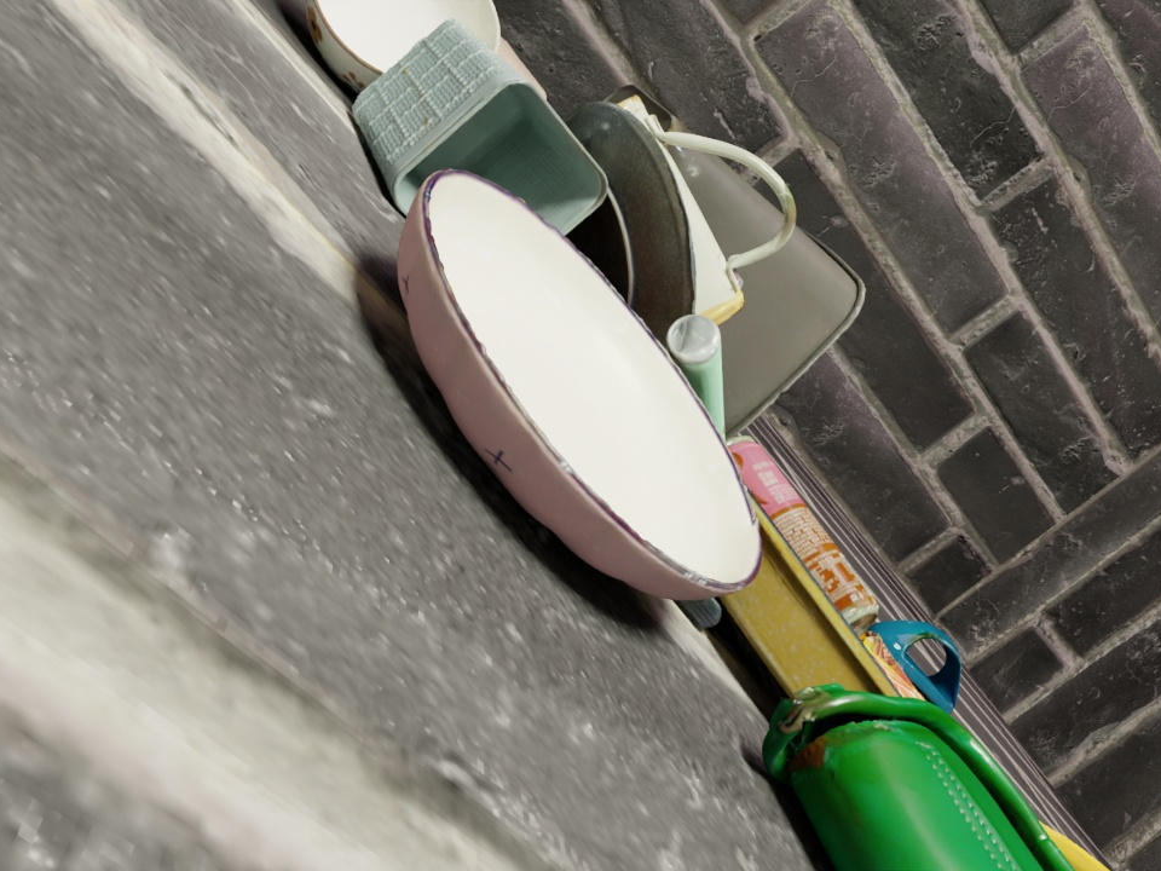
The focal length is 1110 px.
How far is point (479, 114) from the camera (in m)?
0.553
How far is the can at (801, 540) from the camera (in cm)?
72.5
